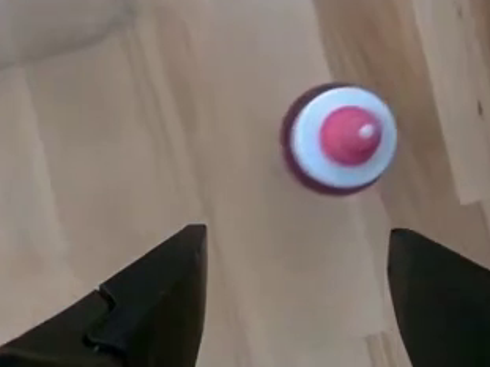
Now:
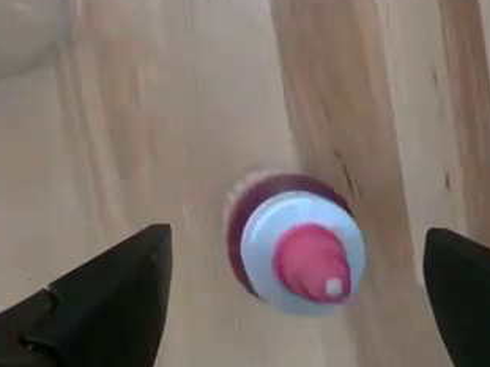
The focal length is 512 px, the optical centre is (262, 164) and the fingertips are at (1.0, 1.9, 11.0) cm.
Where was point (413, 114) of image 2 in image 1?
[442, 47]
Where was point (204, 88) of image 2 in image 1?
[249, 41]
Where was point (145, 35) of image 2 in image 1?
out of view
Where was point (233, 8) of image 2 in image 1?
out of view
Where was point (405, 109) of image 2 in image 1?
[434, 44]
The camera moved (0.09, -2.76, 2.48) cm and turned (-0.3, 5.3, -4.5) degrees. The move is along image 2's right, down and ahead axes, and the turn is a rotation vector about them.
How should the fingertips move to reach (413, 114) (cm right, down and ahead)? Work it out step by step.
Match in image 1: (442, 47)
Lens distortion: small
With the camera's turn undone = (442, 47) rotated by (0.3, -5.3, 4.5) degrees = (399, 60)
Shift in y = 60 - 114 = -54 px
Pixels from centre = 60 - 164 = -104 px
Depth = (focal length * move down - pixels from centre * move ahead) / shift = (512 * (-2.76) - (-104) * 2.48) / (-54) = (-1413.12 - (-257.92)) / (-54) = -1155.2 / (-54) = 21.4 cm
Right of the camera = (x - centre x) * depth / focal length = (413 - 262) * 21.4 / 512 = 6.3 cm
Down from the camera = (y - centre y) * depth / focal length = (114 - 164) * 21.4 / 512 = -2.1 cm
Offset = (right, down, depth) - fingertips = (6.3, -2.1, 21.4) - (1.0, 1.9, 11.0) = (5.3, -4.0, 10.4) cm
Would closing now pinch that exact spot? no
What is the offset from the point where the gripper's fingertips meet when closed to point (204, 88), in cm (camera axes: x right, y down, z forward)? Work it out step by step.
Match in image 1: (249, 41)
Lens distortion: small
With the camera's turn undone = (249, 41) rotated by (0.3, -5.3, 4.5) degrees = (211, 35)
Shift in y = 35 - 88 = -53 px
Pixels from centre = 35 - 164 = -129 px
Depth = (focal length * move down - pixels from centre * move ahead) / shift = (512 * (-2.76) - (-129) * 2.48) / (-53) = (-1413.12 - (-319.92)) / (-53) = -1093.2 / (-53) = 20.6 cm
Right of the camera = (x - centre x) * depth / focal length = (204 - 262) * 20.6 / 512 = -2.3 cm
Down from the camera = (y - centre y) * depth / focal length = (88 - 164) * 20.6 / 512 = -3.1 cm
Offset = (right, down, depth) - fingertips = (-2.3, -3.1, 20.6) - (1.0, 1.9, 11.0) = (-3.3, -5.0, 9.6) cm
Would closing now pinch that exact spot? no
